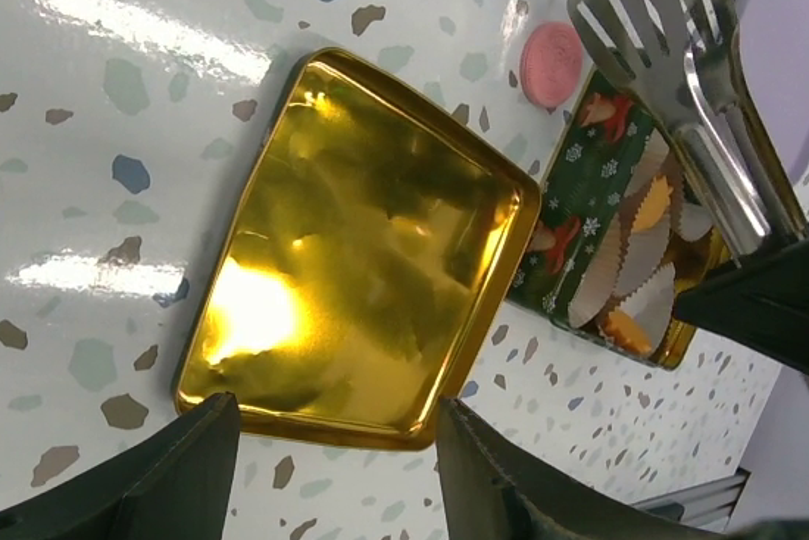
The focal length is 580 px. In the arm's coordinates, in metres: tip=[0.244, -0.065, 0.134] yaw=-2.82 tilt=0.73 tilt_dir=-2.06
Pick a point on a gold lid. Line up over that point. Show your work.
Gold lid: pixel (358, 277)
Where the gripper would land: (186, 276)
Gap right in the picture ≈ 0.087 m
Gap up in the picture ≈ -0.015 m
Picture right, in the arm's axes = (cos(yaw), sin(yaw)) = (cos(-2.82), sin(-2.82)) = (-0.949, -0.316)
Picture up, in the arm's axes = (-sin(yaw), cos(yaw)) = (0.316, -0.949)
Move = gap right * picture right + gap up * picture up = 0.087 * (-0.949, -0.316) + (-0.015) * (0.316, -0.949) = (-0.087, -0.013) m
Goal = tip + move = (0.244, -0.065) + (-0.087, -0.013) = (0.157, -0.078) m
Distance to move = sqrt((-0.087)^2 + (-0.013)^2) = 0.088 m
Lined up before moving (within 0.02 m)? 0.088 >= 0.02, so no
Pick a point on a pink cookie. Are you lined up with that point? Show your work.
Pink cookie: pixel (552, 62)
Where the gripper would land: (186, 276)
Gap right in the picture ≈ 0.212 m
Gap up in the picture ≈ 0.092 m
Picture right, in the arm's axes = (cos(yaw), sin(yaw)) = (cos(-2.82), sin(-2.82)) = (-0.949, -0.316)
Picture up, in the arm's axes = (-sin(yaw), cos(yaw)) = (0.316, -0.949)
Move = gap right * picture right + gap up * picture up = 0.212 * (-0.949, -0.316) + 0.092 * (0.316, -0.949) = (-0.172, -0.154) m
Goal = tip + move = (0.244, -0.065) + (-0.172, -0.154) = (0.072, -0.219) m
Distance to move = sqrt((-0.172)^2 + (-0.154)^2) = 0.231 m
Lined up (within 0.02 m)? 0.231 >= 0.02, so no
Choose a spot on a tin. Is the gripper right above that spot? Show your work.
Tin: pixel (556, 233)
Where the gripper would land: (186, 276)
Gap right in the picture ≈ 0.210 m
Gap up in the picture ≈ -0.002 m
Picture right, in the arm's axes = (cos(yaw), sin(yaw)) = (cos(-2.82), sin(-2.82)) = (-0.949, -0.316)
Picture up, in the arm's axes = (-sin(yaw), cos(yaw)) = (0.316, -0.949)
Move = gap right * picture right + gap up * picture up = 0.210 * (-0.949, -0.316) + (-0.002) * (0.316, -0.949) = (-0.200, -0.064) m
Goal = tip + move = (0.244, -0.065) + (-0.200, -0.064) = (0.044, -0.129) m
Distance to move = sqrt((-0.200)^2 + (-0.064)^2) = 0.210 m
Lined up (within 0.02 m)? 0.210 >= 0.02, so no
